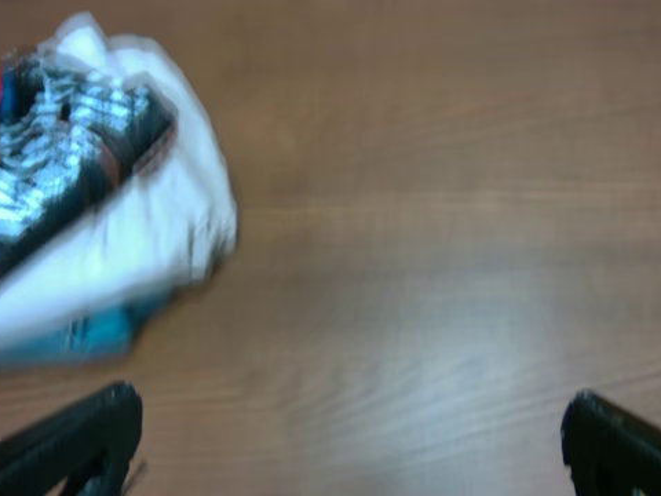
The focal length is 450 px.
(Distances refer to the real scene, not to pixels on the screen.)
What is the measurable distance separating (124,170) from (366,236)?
0.670ft

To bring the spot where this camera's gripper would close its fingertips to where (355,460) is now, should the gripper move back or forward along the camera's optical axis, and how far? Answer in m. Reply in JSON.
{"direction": "forward", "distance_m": 0.227}

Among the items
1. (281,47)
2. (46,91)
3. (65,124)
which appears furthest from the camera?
(281,47)

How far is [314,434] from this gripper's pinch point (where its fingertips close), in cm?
26.1

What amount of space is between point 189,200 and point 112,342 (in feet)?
0.407

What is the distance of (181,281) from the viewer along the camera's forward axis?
36.0cm

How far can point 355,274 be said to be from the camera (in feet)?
1.280

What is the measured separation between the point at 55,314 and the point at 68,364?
0.082 m

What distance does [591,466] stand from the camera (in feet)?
0.269

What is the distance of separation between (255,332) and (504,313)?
206 millimetres

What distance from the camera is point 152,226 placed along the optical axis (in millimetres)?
353

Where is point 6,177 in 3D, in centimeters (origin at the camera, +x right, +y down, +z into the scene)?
(-22.1, -4.9, 31.6)

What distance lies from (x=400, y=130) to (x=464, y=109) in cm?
7.4

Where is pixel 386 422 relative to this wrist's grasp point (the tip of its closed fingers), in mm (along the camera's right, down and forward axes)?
(38, 96, 237)

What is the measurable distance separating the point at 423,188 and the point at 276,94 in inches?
8.00

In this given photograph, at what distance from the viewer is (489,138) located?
0.444m

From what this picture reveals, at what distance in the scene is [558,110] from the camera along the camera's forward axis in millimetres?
452

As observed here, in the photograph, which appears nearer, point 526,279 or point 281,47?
point 526,279

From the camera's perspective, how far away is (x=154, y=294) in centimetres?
35.8

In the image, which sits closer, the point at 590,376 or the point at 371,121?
the point at 590,376

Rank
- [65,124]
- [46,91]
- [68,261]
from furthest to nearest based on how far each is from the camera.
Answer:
[46,91]
[65,124]
[68,261]

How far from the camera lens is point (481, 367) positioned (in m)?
0.342

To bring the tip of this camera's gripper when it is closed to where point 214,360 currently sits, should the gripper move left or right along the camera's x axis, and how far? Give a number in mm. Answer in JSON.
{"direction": "left", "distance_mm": 98}

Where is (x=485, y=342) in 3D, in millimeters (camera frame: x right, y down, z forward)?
(124, 75, 350)

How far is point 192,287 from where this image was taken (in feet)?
1.315

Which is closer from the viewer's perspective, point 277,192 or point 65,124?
point 65,124

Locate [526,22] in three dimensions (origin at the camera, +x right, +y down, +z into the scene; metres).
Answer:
(0.235, -0.270, 0.519)
